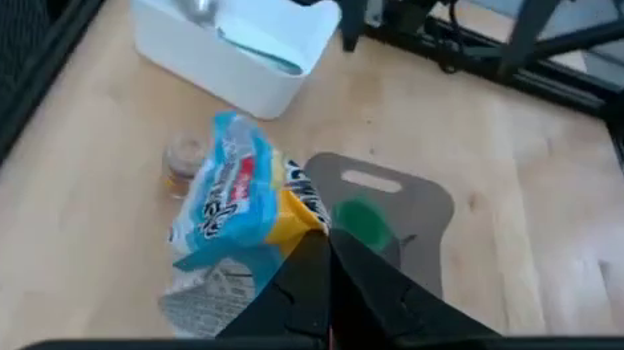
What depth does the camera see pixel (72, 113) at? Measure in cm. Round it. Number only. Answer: 38
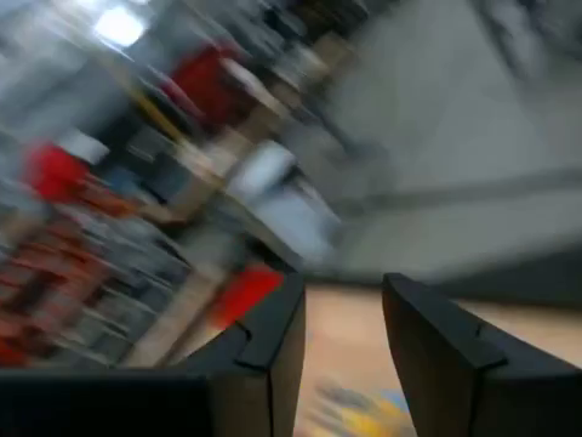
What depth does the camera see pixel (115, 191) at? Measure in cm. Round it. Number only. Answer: 223
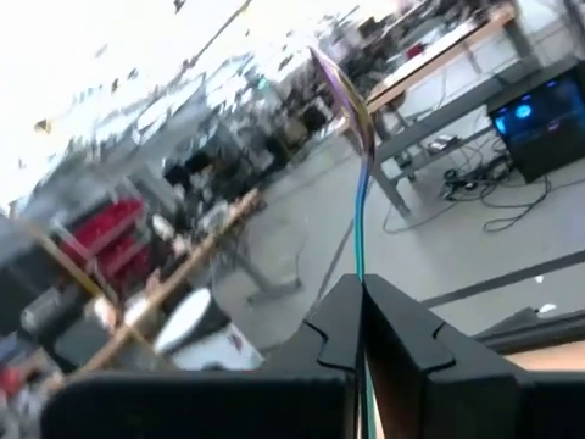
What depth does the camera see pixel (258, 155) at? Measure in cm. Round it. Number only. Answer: 427
